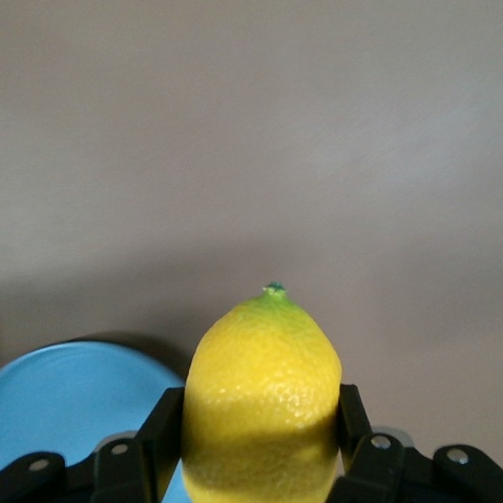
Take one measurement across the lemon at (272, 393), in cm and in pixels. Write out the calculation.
Physical span: about 5.3 cm
Edges: (185, 393), (338, 393)
Span in pixels = 338 - 185 = 153 px
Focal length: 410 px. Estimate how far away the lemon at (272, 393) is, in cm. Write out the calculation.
Distance = focal length * physical span / span in pixels = 410 * 5.3 / 153 = 14.2 cm
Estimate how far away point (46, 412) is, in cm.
32.7
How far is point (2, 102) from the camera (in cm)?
30.4
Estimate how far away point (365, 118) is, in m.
0.31
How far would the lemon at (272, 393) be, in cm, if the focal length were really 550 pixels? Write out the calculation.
Distance = focal length * physical span / span in pixels = 550 * 5.3 / 153 = 19.1 cm
